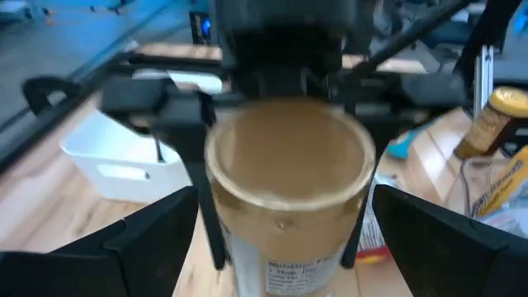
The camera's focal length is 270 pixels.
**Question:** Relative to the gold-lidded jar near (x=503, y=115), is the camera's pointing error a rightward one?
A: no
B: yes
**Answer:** A

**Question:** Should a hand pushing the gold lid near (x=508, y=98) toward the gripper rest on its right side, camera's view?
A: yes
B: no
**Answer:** A

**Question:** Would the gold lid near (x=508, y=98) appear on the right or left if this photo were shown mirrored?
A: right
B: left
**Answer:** B

